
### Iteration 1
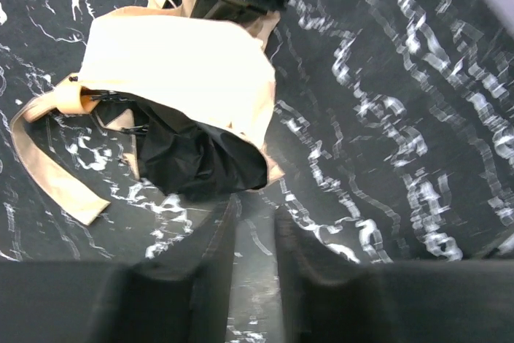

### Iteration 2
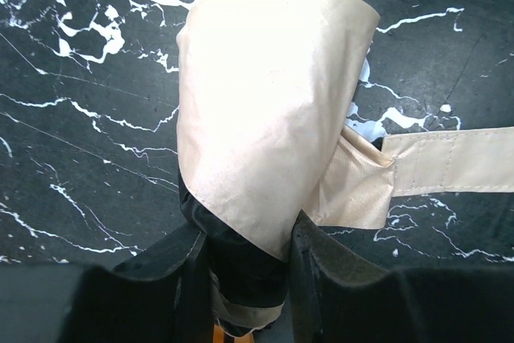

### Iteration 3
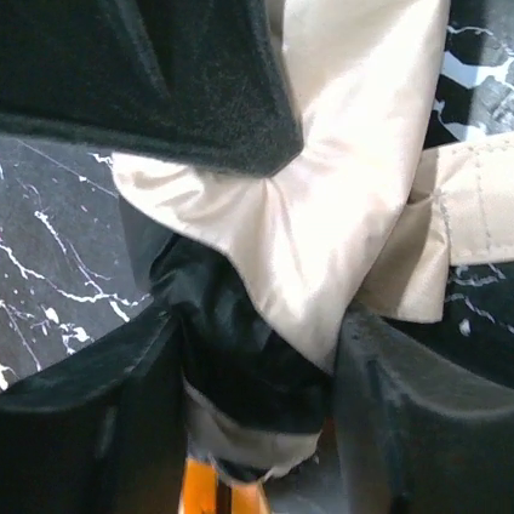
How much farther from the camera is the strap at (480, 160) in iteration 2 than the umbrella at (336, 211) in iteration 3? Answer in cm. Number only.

2.4

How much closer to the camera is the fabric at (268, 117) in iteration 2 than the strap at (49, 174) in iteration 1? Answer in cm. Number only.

20.3

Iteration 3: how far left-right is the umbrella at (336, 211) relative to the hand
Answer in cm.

right 1.7

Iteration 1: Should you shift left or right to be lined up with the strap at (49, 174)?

left

